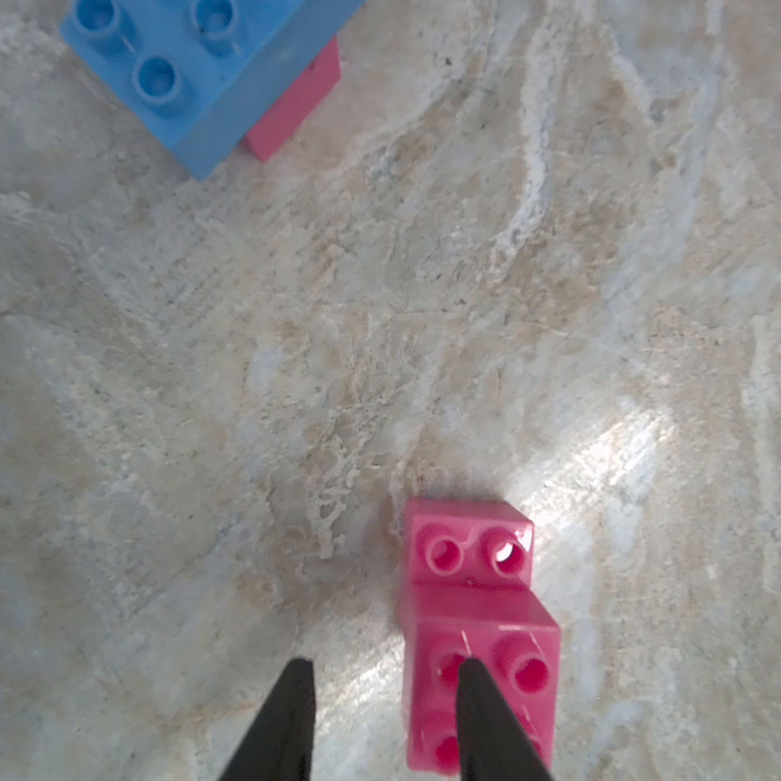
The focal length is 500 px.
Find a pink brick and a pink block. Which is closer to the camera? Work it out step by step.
Pink brick: pixel (489, 622), depth ≈ 10.2 cm
Pink block: pixel (320, 77), depth ≈ 12.8 cm
Compare the depths: 10.2 < 12.8
Closer to the camera: pink brick
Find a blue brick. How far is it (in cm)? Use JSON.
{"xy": [201, 24], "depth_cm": 9.6}
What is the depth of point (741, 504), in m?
0.149
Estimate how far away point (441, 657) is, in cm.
10.2
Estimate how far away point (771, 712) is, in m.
0.151
